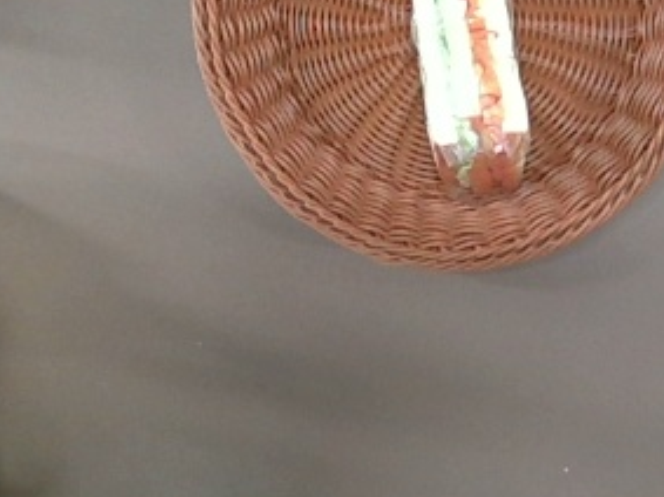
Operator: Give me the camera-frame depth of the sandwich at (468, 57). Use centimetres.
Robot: 47.5 centimetres
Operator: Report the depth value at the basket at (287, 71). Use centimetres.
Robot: 58.6 centimetres
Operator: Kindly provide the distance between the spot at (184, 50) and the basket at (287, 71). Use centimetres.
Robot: 7.1 centimetres
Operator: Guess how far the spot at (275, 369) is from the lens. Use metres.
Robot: 0.647 metres
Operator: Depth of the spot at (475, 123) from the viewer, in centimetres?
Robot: 45.4 centimetres
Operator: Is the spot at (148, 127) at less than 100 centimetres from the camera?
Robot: yes
